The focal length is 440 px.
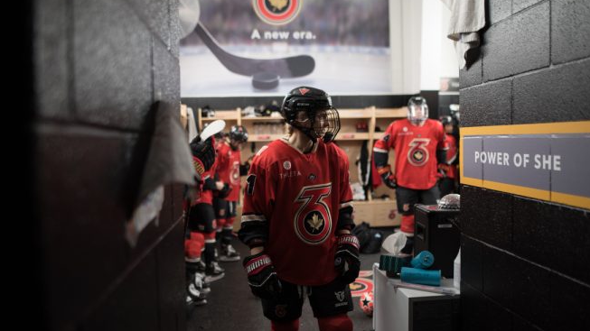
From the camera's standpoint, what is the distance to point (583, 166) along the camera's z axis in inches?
59.4

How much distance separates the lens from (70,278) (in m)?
0.60

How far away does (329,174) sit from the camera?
2443mm

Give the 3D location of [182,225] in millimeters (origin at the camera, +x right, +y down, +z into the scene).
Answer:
(-408, 215, 1577)

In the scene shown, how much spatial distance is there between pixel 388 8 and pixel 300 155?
691 cm

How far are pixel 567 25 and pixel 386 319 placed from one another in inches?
74.7

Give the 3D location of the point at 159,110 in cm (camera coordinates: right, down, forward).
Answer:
(-34, -14, 109)

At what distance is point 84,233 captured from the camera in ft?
2.12

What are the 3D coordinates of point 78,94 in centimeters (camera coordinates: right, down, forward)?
(-31, -10, 62)

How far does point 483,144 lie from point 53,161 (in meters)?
2.02

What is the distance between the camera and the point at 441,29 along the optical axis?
8110mm

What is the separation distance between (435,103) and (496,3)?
20.1 feet

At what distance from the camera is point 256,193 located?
2.33 meters

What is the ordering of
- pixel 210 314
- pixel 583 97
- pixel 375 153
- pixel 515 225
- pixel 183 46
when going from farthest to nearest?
1. pixel 183 46
2. pixel 375 153
3. pixel 210 314
4. pixel 515 225
5. pixel 583 97

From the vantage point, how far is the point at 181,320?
57.7 inches

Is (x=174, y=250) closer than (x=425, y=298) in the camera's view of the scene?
Yes

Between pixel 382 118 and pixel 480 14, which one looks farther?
pixel 382 118

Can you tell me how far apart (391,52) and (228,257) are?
5105mm

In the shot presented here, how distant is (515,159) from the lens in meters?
1.89

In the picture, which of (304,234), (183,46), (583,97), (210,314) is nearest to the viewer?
(583,97)

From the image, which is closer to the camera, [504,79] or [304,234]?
[504,79]

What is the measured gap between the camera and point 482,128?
2167 mm

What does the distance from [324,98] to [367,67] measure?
6344 mm
